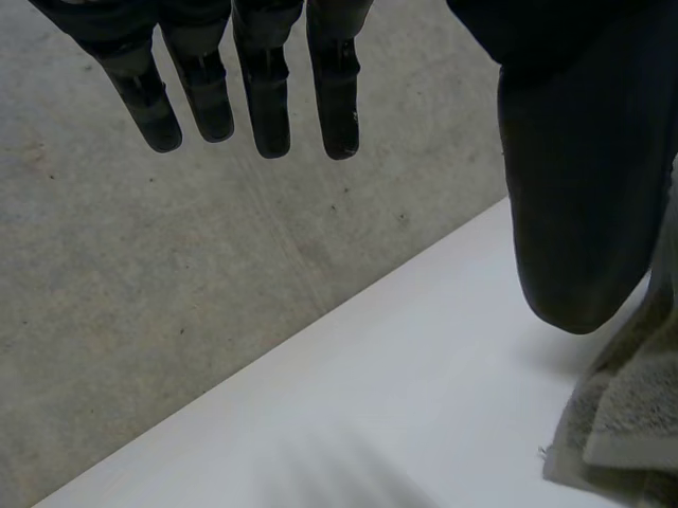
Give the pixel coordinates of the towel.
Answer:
(626, 422)

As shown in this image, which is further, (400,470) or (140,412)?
(140,412)

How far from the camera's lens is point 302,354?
58.4 centimetres

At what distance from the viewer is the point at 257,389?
0.540 m

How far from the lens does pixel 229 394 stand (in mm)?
575

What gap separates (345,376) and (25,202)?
0.480 m

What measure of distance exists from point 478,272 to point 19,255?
61.2 centimetres

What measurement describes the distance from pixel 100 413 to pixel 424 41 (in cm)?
82.7

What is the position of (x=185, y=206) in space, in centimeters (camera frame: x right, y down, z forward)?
(-23.2, -7.6, 62.5)

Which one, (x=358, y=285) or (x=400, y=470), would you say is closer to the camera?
(x=400, y=470)

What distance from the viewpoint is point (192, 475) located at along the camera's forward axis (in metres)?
0.408

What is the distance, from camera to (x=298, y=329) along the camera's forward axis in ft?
2.268

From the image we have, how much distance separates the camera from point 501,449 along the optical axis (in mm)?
260

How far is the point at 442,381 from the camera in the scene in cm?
36.1

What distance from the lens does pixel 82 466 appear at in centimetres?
57.5

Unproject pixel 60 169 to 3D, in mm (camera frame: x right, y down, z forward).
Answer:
(-381, -120, 563)

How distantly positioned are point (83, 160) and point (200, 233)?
7.29 inches
